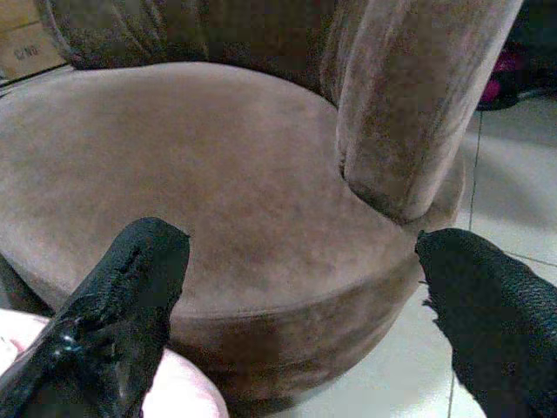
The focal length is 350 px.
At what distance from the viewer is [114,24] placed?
2.245ft

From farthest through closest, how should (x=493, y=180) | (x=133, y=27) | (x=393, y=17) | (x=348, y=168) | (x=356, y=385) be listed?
(x=493, y=180) > (x=133, y=27) > (x=356, y=385) > (x=348, y=168) > (x=393, y=17)

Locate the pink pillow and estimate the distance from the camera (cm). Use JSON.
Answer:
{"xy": [187, 392], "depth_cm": 24.8}

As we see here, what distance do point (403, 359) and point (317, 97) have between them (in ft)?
1.540

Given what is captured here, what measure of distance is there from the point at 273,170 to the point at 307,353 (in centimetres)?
20.6

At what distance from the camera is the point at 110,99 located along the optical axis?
0.519 meters

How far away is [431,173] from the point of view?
32.6 cm

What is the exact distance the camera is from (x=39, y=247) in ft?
1.123

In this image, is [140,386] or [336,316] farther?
[336,316]

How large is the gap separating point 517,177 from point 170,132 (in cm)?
99.1

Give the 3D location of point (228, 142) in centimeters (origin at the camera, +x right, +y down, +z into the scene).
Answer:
(-6.2, -7.8, 44.0)

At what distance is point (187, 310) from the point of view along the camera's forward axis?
30.3cm

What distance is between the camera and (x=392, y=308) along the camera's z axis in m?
0.433

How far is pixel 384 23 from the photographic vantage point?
302 mm

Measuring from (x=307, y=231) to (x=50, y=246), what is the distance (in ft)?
0.814

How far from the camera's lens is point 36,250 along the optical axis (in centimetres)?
34.2

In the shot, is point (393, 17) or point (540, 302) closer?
point (540, 302)

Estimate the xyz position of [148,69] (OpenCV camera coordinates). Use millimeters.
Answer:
(-249, -260, 678)
